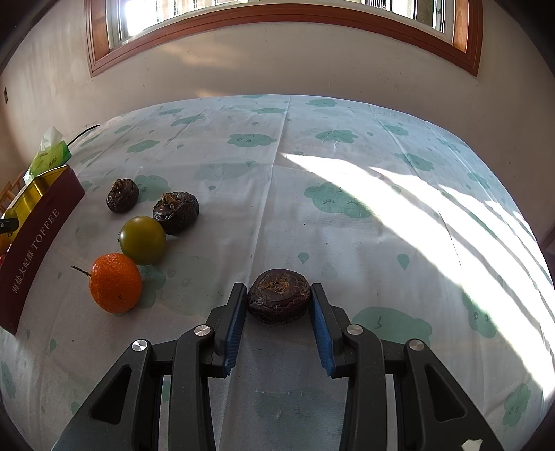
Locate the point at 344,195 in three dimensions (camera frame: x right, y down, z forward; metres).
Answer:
(0.063, -0.037, 0.187)

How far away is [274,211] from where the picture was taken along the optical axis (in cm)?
17.4

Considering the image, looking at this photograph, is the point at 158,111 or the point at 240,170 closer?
the point at 240,170

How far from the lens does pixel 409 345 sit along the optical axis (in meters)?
0.063

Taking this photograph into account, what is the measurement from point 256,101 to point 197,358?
0.459 m

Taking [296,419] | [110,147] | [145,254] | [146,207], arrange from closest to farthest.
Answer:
1. [296,419]
2. [145,254]
3. [146,207]
4. [110,147]

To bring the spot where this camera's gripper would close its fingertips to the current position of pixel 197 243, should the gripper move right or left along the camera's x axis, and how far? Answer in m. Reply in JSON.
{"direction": "left", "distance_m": 0.060}

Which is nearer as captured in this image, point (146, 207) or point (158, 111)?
point (146, 207)

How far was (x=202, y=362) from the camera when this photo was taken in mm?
64

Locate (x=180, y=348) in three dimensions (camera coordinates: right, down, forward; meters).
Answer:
(-0.035, 0.042, 0.065)

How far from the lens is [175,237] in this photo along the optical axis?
0.517 feet

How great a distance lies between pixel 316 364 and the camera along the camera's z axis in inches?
3.97

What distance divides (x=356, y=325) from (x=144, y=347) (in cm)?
8.6

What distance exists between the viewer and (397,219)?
0.169 metres

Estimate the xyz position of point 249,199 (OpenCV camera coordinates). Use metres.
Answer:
(-0.023, -0.032, 0.184)

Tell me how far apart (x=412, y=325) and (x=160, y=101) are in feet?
3.087

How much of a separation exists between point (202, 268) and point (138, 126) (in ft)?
1.385

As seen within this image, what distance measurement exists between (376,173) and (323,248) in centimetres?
12.9

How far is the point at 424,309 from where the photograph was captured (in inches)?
4.57

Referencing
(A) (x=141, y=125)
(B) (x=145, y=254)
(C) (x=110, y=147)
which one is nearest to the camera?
(B) (x=145, y=254)

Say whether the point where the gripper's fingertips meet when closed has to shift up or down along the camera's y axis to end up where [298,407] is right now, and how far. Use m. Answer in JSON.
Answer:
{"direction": "down", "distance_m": 0.054}

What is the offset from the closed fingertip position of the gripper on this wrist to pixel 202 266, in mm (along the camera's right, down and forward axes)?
(-52, -15, 12)

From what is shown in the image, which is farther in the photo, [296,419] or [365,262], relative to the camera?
[365,262]

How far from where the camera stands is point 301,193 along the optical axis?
0.619 ft

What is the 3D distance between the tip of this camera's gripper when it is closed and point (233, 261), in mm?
38

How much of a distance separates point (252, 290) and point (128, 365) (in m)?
0.074

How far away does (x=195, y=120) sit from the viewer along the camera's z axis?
328 mm
